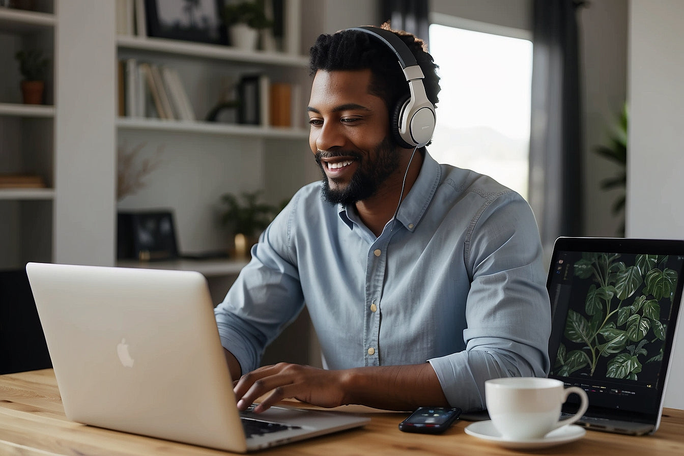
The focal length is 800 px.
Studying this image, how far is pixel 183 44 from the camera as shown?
3.53 metres

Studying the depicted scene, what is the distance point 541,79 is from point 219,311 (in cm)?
400

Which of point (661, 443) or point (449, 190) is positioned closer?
point (661, 443)

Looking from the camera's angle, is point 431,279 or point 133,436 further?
point 431,279

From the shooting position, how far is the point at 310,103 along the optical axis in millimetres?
1635

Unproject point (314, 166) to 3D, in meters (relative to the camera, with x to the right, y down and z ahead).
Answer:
(-0.13, -0.30, 3.87)

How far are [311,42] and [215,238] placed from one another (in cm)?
108

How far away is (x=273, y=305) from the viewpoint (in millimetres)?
1703

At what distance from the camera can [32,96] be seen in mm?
3094

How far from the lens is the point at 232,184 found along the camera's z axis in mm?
4020

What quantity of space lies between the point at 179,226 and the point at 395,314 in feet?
8.00

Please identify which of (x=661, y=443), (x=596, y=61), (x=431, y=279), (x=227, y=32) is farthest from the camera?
(x=596, y=61)

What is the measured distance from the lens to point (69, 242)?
314cm

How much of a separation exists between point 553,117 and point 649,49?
2.32 meters

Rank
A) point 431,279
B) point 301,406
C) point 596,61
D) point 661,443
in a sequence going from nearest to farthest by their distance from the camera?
point 661,443 → point 301,406 → point 431,279 → point 596,61

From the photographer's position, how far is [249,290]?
170 centimetres

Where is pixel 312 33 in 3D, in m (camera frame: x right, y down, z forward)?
(-0.14, -0.96, 3.92)

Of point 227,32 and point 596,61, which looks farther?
point 596,61

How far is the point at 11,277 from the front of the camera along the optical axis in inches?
86.7

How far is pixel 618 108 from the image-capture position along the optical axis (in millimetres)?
5664

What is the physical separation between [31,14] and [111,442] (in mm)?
2372

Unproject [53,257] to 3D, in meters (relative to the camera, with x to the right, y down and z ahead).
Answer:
(-1.13, 0.11, 3.12)

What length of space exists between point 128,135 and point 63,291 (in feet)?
8.73
